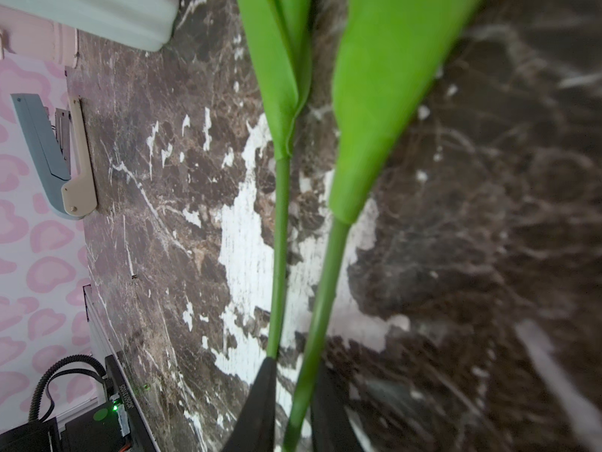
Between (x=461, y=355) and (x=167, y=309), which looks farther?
(x=167, y=309)

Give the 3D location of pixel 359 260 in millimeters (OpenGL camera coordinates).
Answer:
(18, -10, -80)

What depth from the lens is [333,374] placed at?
0.092 m

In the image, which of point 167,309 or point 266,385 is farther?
point 167,309

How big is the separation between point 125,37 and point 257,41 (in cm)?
10.9

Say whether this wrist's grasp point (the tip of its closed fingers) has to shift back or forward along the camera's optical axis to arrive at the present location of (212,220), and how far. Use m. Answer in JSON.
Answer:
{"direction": "forward", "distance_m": 0.042}

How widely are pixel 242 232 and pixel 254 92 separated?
0.187 feet

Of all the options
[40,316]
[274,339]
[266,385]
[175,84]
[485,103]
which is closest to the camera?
[485,103]

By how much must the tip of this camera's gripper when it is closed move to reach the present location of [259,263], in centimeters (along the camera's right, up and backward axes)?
(-1.6, 3.5, -1.9)

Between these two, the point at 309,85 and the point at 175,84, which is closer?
the point at 309,85

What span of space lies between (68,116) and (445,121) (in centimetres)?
45.0

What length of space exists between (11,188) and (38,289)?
0.614ft

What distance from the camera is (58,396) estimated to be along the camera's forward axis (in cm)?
53.9

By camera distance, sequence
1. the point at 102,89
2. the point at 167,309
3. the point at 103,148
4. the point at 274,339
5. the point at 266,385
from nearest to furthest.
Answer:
1. the point at 266,385
2. the point at 274,339
3. the point at 167,309
4. the point at 102,89
5. the point at 103,148

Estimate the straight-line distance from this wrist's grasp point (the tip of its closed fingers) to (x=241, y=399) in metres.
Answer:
0.066

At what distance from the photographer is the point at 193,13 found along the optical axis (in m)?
0.125

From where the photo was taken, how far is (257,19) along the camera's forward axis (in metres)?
0.075

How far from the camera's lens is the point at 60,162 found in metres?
0.308

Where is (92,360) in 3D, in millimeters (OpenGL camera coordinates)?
(-369, -222, -431)

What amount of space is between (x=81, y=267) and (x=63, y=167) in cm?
30.9

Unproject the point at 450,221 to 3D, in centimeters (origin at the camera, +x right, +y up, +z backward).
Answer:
(3.6, 0.1, -6.3)

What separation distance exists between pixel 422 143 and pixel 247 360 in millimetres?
122

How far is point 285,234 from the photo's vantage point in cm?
9.6

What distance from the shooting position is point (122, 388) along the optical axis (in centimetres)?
34.5

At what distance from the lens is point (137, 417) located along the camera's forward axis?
0.313 m

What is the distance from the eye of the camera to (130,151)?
8.50 inches

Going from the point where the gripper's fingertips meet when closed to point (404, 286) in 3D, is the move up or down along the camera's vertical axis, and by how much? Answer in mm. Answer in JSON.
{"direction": "up", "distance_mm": 35}
